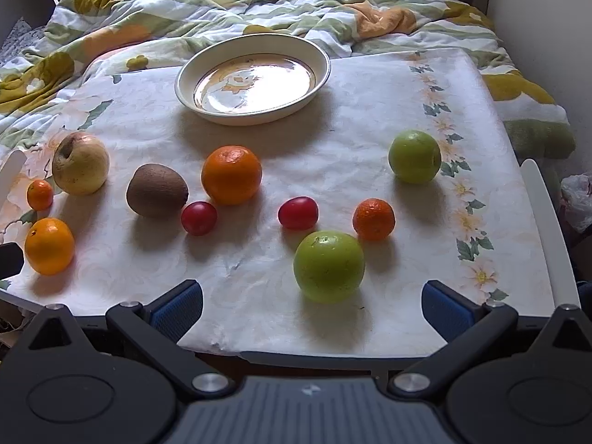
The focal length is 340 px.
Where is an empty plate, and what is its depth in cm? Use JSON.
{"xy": [252, 79], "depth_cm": 42.8}
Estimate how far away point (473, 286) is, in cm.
25.7
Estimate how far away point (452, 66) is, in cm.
44.8
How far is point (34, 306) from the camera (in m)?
0.227
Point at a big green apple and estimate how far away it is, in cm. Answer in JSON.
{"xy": [329, 265], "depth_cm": 23.2}
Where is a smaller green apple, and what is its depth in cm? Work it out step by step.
Position in the image: (414, 156)
Edges: (415, 129), (415, 184)
Apparent size = 184 - 129 = 55 px
Real size ≈ 5.0 cm
Distance = focal length × real size / apparent size = 340 × 5.0 / 55 = 30.9 cm
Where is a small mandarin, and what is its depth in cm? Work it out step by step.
Position in the image: (373, 219)
Edges: (352, 220), (395, 220)
Apparent size = 395 - 352 = 43 px
Real size ≈ 3.5 cm
Distance = focal length × real size / apparent size = 340 × 3.5 / 43 = 27.7 cm
